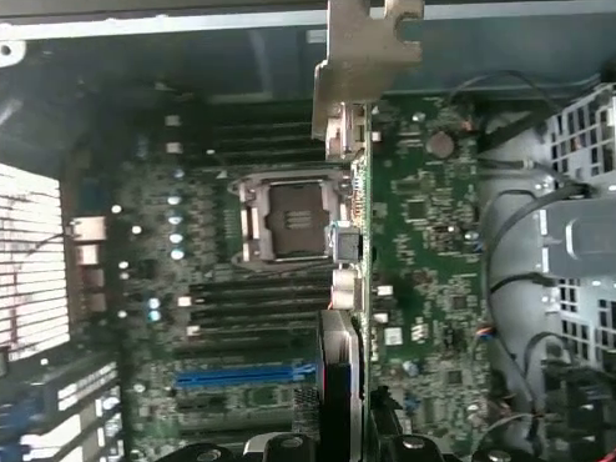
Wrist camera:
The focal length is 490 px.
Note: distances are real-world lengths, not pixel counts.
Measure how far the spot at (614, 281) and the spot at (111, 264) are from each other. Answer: 35.4 centimeters
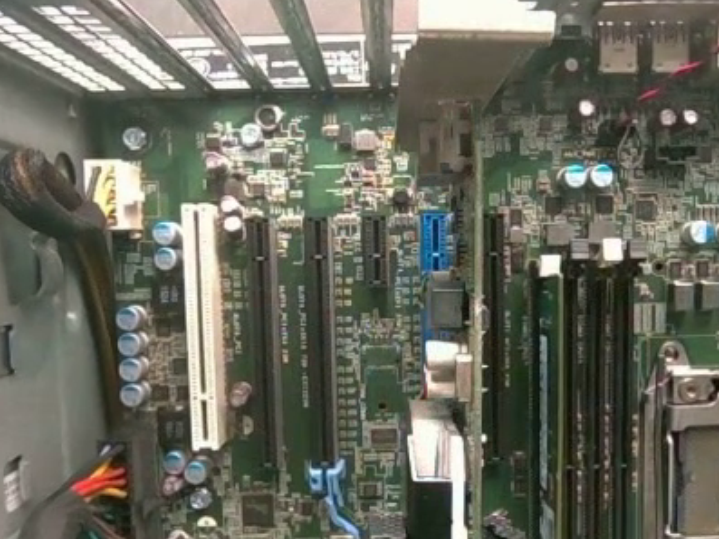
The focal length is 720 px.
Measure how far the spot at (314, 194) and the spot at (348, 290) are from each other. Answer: 3.7 centimeters
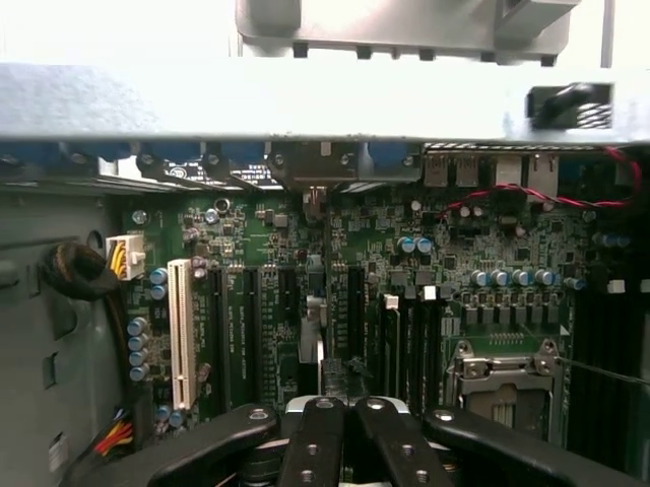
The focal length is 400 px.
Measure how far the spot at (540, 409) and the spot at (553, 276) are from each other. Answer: 8.7 centimeters
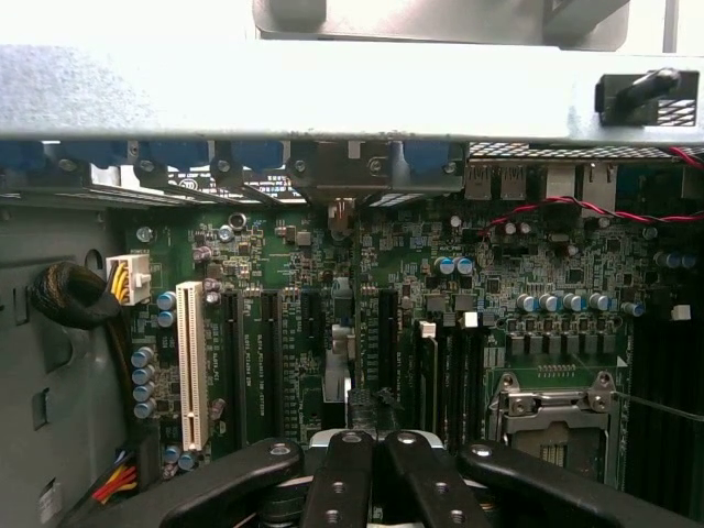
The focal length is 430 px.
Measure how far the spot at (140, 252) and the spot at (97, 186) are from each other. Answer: 10.9 centimeters
